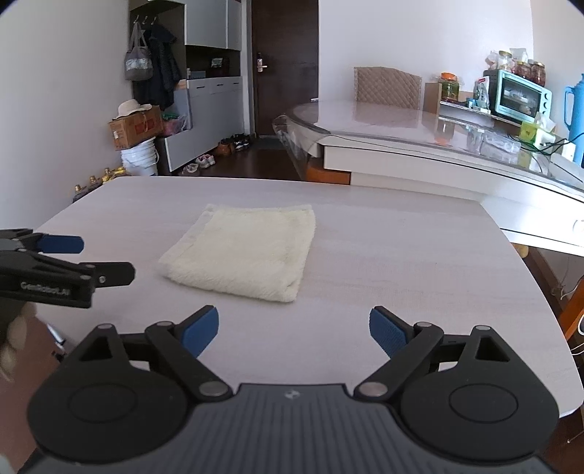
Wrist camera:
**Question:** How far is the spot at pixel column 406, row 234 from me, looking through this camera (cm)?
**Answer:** About 32.5cm.

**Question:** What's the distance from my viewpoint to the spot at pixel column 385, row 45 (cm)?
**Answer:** About 135.5cm.

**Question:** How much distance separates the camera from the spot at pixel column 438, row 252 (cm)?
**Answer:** About 28.9cm.

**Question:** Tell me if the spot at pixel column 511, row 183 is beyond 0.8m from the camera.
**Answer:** No.

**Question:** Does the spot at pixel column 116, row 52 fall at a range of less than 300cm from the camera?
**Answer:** Yes.

